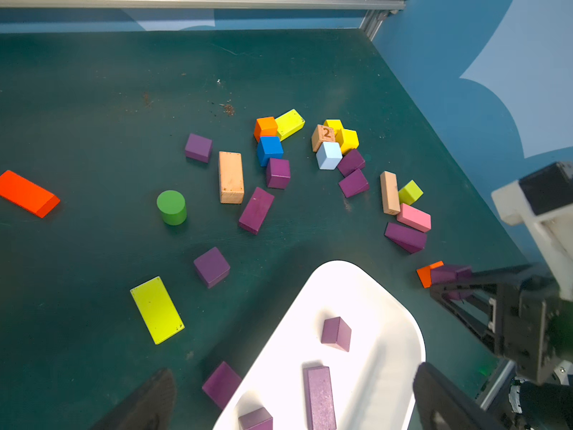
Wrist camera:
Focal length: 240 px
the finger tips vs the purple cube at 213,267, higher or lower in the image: lower
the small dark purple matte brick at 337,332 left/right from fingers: 0.053 metres right
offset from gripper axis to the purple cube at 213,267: 0.088 metres left, then 0.064 metres down
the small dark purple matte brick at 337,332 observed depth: 0.288 metres
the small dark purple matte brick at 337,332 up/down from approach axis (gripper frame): 0.142 metres down
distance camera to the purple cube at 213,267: 0.265 metres
